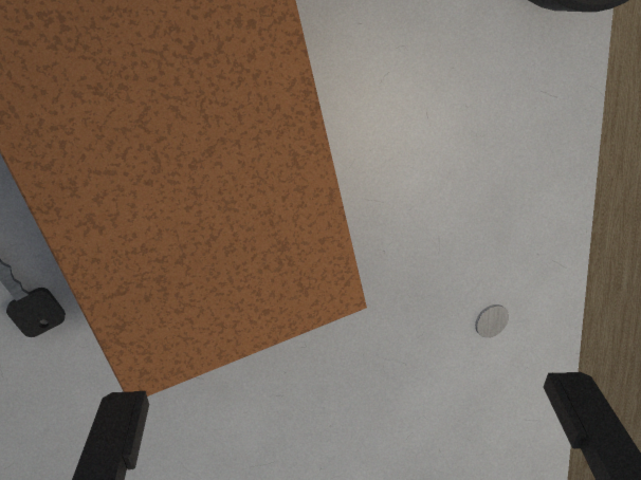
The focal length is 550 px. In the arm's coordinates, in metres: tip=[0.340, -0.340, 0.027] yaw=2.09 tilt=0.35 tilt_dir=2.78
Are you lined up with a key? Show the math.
Key: at (24, 300)
Going straight down, the gripper lands at: (255, 232)
Error right in the image ≈ -0.087 m
Error up in the image ≈ -0.041 m
Image right, in the arm's axes = (cos(yaw), sin(yaw)) = (cos(2.09), sin(2.09)) = (-0.496, 0.868)
Image up, in the arm's axes = (-sin(yaw), cos(yaw)) = (-0.868, -0.496)
Move = error right × image right + error up × image up = -0.087 × (-0.496, 0.868) + (-0.041) × (-0.868, -0.496) = (0.079, -0.055) m
New position = tip + move = (0.340, -0.340) + (0.079, -0.055) = (0.419, -0.395) m
Distance to move = √(0.079² + (-0.055)²) = 0.096 m
Lined up (within 0.02 m)? 0.096 ≥ 0.02, so no
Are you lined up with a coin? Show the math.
Coin: at (492, 320)
Going straight down, the gripper lands at: (255, 232)
Error right in the image ≈ 0.145 m
Error up in the image ≈ -0.101 m
Image right, in the arm's axes = (cos(yaw), sin(yaw)) = (cos(2.09), sin(2.09)) = (-0.496, 0.868)
Image up, in the arm's axes = (-sin(yaw), cos(yaw)) = (-0.868, -0.496)
Move = error right × image right + error up × image up = 0.145 × (-0.496, 0.868) + (-0.101) × (-0.868, -0.496) = (0.016, 0.176) m
New position = tip + move = (0.340, -0.340) + (0.016, 0.176) = (0.356, -0.164) m
Distance to move = √(0.016² + 0.176²) = 0.177 m
Lined up (within 0.02 m)? 0.177 ≥ 0.02, so no
